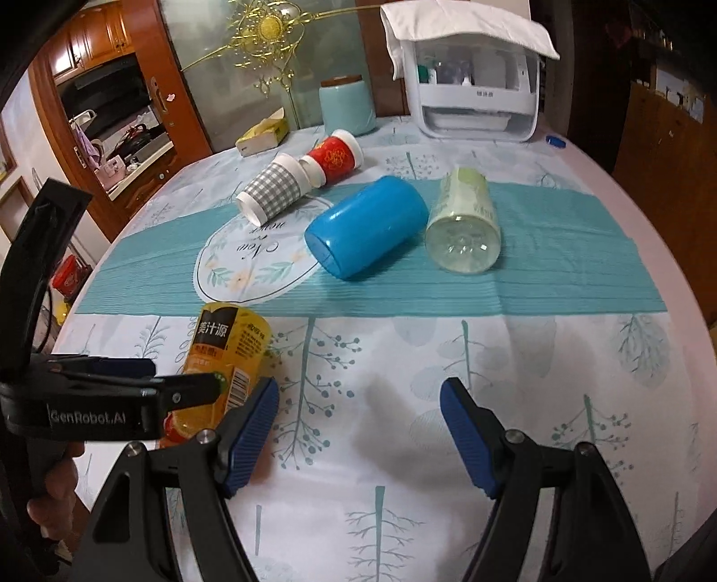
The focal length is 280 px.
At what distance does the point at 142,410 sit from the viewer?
0.076m

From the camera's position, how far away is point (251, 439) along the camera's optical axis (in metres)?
0.083

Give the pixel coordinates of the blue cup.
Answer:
[365,226]

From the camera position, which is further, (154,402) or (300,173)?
(300,173)

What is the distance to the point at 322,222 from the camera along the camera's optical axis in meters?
0.228

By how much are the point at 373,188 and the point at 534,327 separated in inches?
7.49

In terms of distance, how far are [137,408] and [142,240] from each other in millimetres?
540

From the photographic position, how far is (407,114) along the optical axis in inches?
23.88

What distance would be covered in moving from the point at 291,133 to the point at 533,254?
2.183 ft

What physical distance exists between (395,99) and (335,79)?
238 mm

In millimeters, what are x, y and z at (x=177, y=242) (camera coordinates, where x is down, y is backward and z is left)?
(-111, -376, 305)

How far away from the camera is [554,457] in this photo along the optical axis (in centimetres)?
6.3

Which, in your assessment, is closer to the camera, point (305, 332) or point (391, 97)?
point (305, 332)

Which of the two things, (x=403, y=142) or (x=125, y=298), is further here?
(x=403, y=142)

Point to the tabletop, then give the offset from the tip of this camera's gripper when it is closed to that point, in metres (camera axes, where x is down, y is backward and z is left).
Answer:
(559, 358), offset (0.004, -0.046, -0.160)

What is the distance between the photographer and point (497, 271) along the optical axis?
23.5cm

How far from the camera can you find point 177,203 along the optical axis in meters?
0.488

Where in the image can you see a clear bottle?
(464, 220)

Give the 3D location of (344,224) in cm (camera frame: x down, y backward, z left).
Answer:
(-7.1, -22.4, 1.2)

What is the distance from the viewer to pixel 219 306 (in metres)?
0.178
